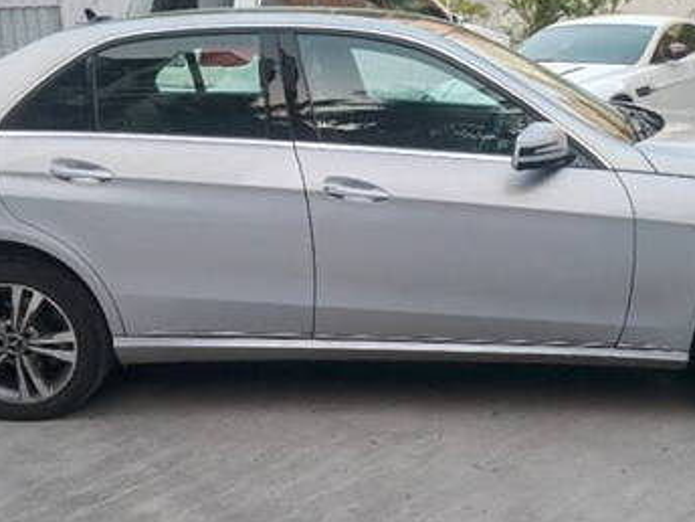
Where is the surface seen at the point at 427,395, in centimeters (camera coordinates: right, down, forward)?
(35, 59, 477)

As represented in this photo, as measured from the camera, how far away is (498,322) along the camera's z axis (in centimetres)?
434

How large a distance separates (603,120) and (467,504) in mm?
1776

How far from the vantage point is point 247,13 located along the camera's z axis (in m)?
4.56

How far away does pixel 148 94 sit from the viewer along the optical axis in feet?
14.7

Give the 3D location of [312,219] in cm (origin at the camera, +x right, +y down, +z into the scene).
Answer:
(-14, -16, 428)

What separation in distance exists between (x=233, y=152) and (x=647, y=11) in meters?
19.4

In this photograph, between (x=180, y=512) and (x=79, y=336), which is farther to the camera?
(x=79, y=336)

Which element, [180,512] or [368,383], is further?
[368,383]

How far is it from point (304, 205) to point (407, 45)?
0.76 metres

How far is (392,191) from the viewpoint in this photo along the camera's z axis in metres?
4.24

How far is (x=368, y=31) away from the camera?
4.41 metres

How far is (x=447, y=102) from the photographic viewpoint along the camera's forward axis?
434 centimetres

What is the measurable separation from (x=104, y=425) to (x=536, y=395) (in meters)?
1.84

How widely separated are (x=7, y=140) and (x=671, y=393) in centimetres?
297

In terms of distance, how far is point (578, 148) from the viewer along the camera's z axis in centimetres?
426

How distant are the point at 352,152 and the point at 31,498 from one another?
5.74 ft

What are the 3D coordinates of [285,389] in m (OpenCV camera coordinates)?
(-0.28, 0.57, 4.91)

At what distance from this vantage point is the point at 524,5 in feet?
61.6

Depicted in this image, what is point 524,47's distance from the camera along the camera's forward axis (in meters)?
11.3
